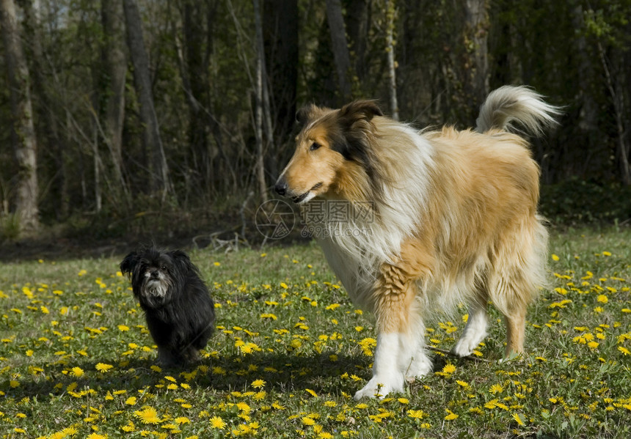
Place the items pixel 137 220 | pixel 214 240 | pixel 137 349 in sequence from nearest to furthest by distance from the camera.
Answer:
pixel 137 349
pixel 214 240
pixel 137 220

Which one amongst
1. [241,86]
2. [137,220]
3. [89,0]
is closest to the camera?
[137,220]

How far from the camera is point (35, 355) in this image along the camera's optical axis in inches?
236

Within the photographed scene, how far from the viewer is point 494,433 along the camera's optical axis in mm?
3820

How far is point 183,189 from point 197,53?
4.56 meters

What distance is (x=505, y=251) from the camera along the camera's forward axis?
521 centimetres

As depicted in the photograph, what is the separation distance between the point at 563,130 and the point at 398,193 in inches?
494

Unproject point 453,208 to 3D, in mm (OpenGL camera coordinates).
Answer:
(953, 76, -4777)

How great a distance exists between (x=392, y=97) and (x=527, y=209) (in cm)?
780

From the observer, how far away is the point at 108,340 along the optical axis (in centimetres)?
629

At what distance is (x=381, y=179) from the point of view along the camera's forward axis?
177 inches

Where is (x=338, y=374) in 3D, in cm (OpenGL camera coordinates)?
(17, -113, -501)

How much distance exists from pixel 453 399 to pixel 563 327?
1977mm

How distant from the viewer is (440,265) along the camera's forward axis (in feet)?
15.8

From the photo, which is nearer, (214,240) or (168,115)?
(214,240)

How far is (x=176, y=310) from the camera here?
5.51 m

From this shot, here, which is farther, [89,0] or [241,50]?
[89,0]

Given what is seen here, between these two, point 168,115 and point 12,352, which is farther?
point 168,115

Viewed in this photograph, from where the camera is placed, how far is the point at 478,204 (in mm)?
4930

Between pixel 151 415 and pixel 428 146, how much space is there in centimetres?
252

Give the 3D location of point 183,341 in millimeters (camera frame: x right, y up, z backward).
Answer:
(-1058, -984, -5535)

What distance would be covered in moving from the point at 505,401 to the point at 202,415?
1837 mm

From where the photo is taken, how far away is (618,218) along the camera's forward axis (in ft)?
41.6
